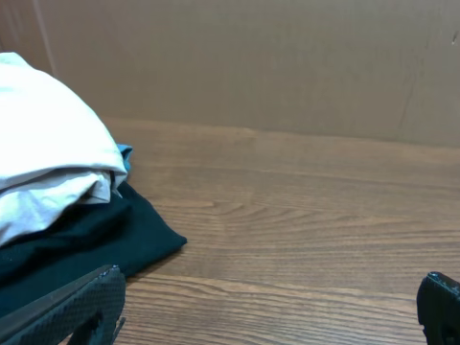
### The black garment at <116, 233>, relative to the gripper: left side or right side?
left

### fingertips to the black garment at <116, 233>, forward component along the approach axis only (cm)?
roughly 16.5cm

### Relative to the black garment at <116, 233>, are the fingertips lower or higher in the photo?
lower

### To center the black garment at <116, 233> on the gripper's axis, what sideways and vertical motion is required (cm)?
left: 14.8cm / down: 10.6cm

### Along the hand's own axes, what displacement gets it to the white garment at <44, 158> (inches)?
left: 7.0in / down: 0.9in / forward: 5.9in

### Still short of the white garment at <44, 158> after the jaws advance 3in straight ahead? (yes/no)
yes

